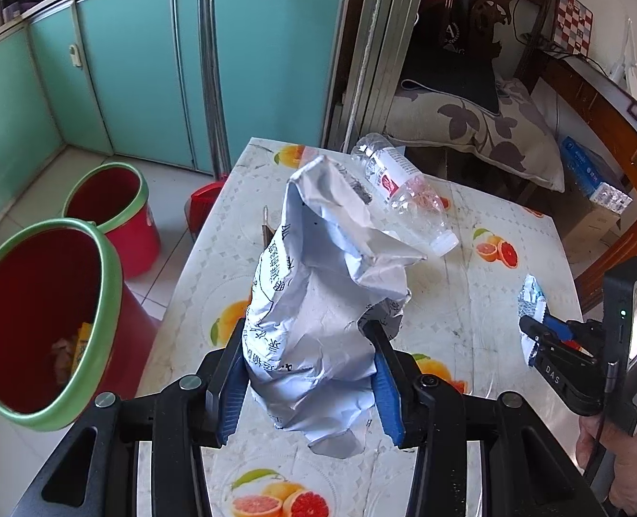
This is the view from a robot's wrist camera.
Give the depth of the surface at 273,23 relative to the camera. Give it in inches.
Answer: Estimated at 19.0 inches.
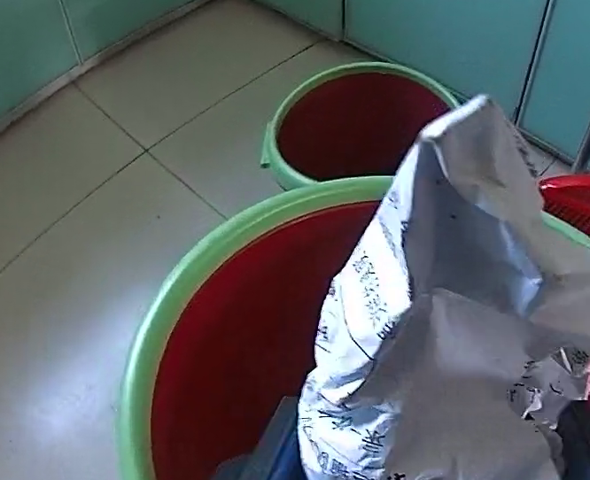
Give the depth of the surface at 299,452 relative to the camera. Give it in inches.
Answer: Estimated at 3.8 inches.
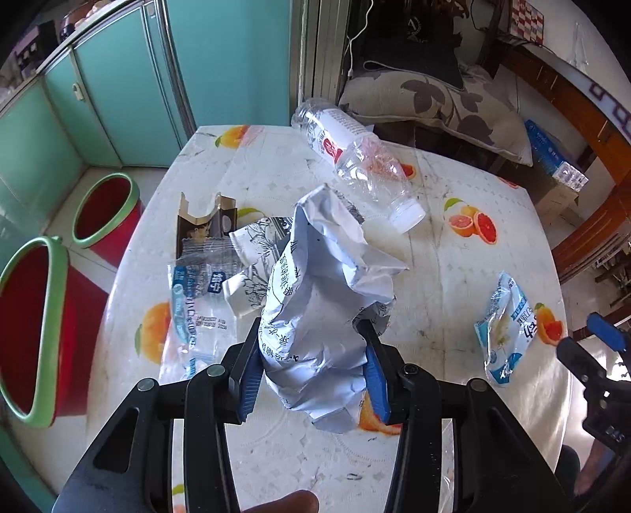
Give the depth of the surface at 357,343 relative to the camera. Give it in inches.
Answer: Estimated at 3.8 inches.
